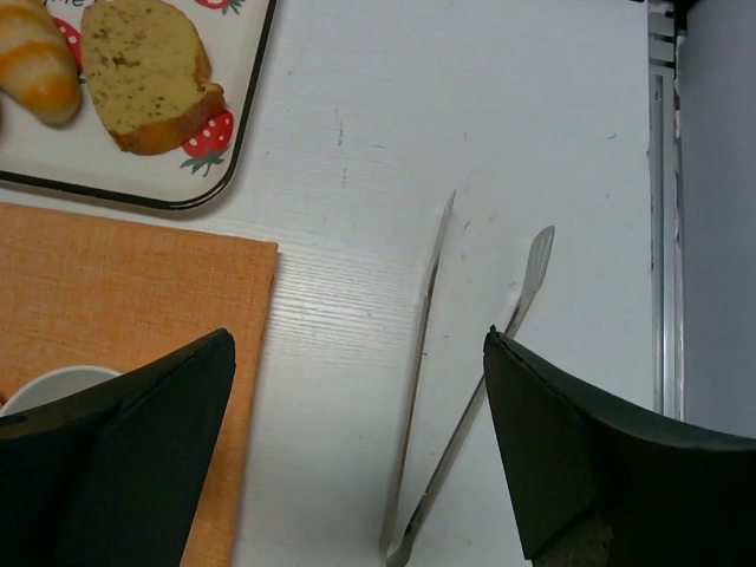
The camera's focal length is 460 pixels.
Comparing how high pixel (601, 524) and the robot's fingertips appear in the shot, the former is lower.
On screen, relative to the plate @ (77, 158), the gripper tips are lower.
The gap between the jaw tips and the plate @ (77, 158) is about 31.9 centimetres.
